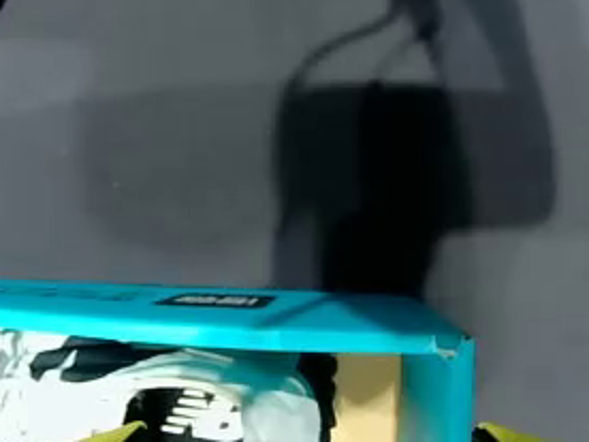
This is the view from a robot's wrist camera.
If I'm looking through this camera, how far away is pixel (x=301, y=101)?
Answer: 30.3 cm
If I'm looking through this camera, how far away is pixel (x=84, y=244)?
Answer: 31.4 cm
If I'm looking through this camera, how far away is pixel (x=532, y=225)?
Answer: 28.0 cm
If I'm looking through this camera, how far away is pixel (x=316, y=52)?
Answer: 30.4 cm
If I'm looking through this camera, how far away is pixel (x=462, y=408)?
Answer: 14.4 cm
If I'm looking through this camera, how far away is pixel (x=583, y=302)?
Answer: 27.1 cm
